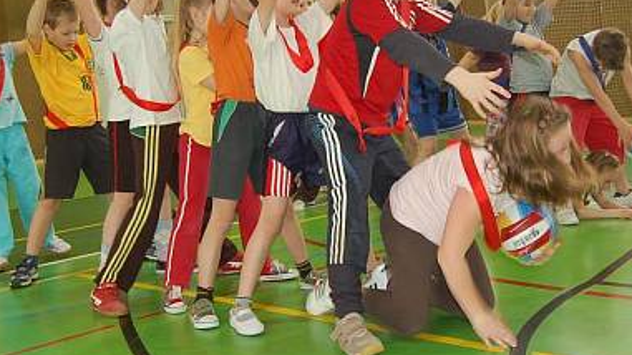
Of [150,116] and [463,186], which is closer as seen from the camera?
[463,186]

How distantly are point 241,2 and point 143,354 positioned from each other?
1.57m

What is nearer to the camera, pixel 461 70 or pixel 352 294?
pixel 461 70

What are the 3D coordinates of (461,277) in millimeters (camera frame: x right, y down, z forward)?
(515, 354, 3051)

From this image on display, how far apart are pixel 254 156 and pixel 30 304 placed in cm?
158

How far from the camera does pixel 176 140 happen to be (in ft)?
14.2

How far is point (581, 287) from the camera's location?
386 centimetres

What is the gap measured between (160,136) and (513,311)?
1846 millimetres

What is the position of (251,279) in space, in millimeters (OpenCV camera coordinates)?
(-276, 439, 3791)

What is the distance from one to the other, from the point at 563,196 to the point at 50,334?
2363mm

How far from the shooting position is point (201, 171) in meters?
4.21

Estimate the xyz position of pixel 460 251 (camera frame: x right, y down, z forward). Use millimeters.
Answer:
(508, 260, 3043)

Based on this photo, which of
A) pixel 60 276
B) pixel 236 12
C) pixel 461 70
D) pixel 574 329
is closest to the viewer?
pixel 461 70

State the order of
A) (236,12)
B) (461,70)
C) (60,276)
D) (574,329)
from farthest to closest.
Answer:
(60,276)
(236,12)
(574,329)
(461,70)

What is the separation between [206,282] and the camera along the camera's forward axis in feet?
13.2

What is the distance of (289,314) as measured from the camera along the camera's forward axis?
13.0ft

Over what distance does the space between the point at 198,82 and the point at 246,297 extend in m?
1.07

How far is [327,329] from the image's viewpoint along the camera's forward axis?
366cm

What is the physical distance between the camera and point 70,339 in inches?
153

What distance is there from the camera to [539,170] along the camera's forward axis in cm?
290

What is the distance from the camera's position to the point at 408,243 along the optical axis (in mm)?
3360

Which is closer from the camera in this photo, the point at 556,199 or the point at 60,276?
the point at 556,199

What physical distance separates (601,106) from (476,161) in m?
2.65
